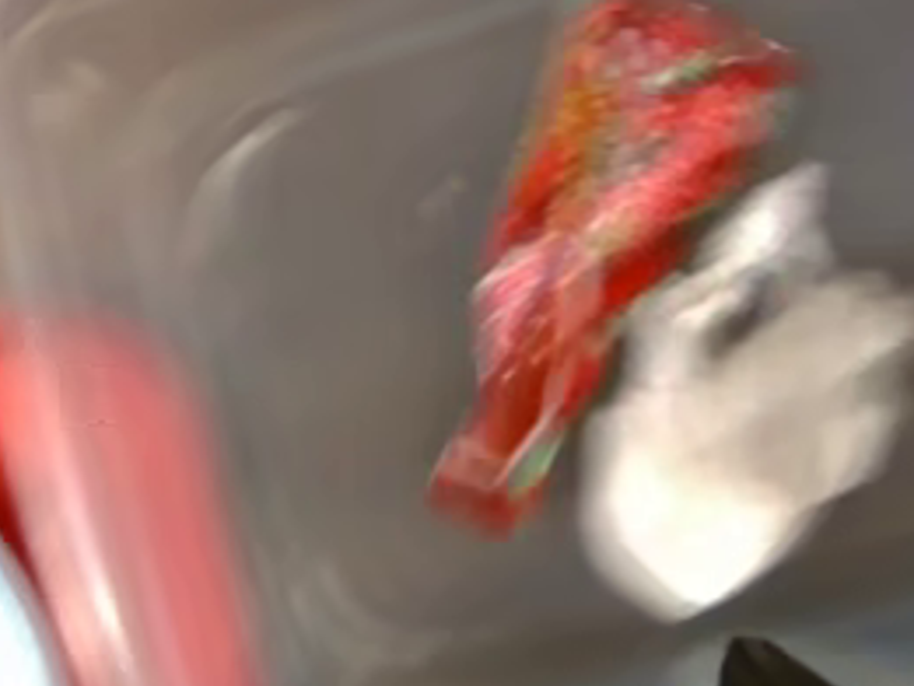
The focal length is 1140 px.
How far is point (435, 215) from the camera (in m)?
0.305
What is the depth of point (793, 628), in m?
0.278
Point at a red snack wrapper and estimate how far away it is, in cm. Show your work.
Position in the image: (670, 82)
Edges: (452, 512), (705, 8)
Apparent span = √((705 - 452)² + (512 - 8)²) = 564 px
True span ≈ 14.6 cm
Distance = focal length · true span / apparent span = 1140 · 14.6 / 564 = 29.5 cm
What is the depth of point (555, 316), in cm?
28.6
